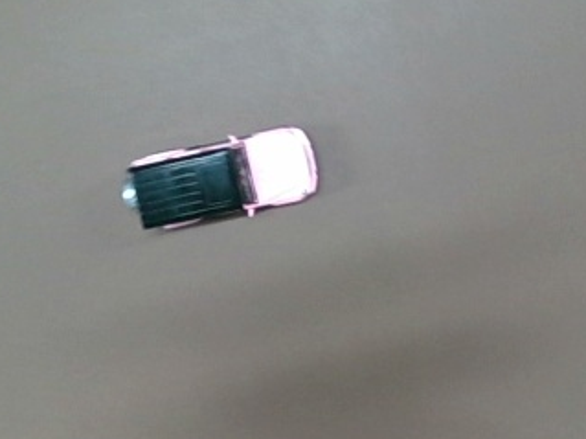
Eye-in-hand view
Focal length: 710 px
depth of the pink jeep toy located at [223, 182]	48.8 cm
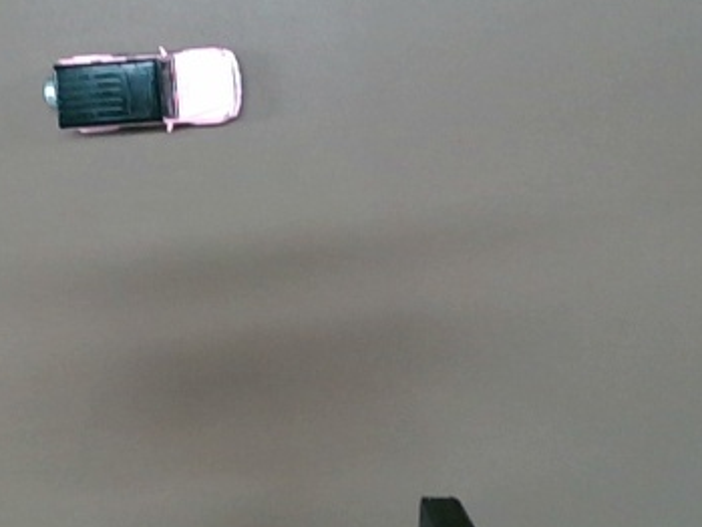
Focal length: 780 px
depth of the spot at pixel [186, 69]	50.8 cm
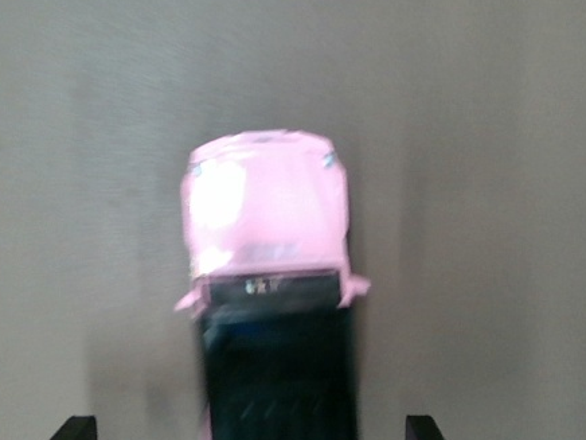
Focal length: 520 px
depth of the spot at pixel [180, 214]	18.1 cm
